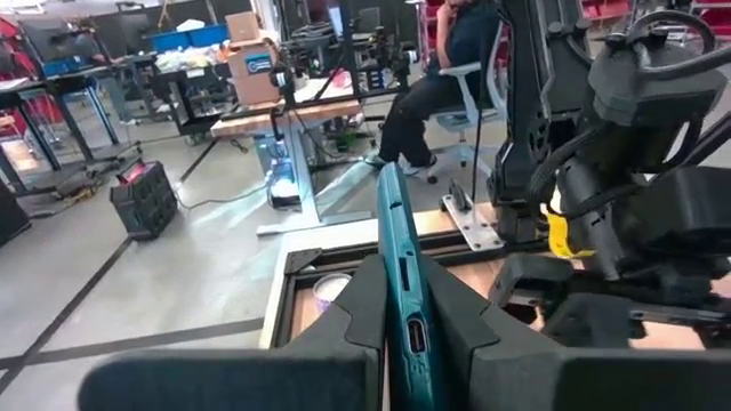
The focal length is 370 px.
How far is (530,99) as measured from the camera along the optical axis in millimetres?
473

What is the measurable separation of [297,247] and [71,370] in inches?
60.97

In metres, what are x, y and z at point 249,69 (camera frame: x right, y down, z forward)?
(-0.679, -0.801, 2.115)

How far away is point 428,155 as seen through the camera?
259.8 cm

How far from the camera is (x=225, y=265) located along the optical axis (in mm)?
2070

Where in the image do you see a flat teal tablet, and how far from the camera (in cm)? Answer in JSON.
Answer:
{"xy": [399, 274], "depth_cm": 8.6}

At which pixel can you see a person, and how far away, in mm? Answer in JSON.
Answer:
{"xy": [418, 98], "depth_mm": 2192}

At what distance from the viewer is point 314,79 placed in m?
2.253

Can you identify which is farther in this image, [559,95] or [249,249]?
[249,249]

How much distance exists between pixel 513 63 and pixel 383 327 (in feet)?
1.575

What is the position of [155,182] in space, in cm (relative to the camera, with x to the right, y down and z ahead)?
(-145.8, -18.2, 252.8)

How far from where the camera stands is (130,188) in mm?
2243

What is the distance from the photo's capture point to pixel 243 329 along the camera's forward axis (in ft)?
5.284

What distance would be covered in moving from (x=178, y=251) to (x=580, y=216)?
2.416m

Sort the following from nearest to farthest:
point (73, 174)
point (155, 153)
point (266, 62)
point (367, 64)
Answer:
point (266, 62) < point (367, 64) < point (73, 174) < point (155, 153)

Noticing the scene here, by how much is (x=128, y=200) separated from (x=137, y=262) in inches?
15.06

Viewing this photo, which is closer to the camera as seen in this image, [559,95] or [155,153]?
[559,95]

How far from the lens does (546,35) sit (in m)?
0.356

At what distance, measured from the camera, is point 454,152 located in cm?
277.6
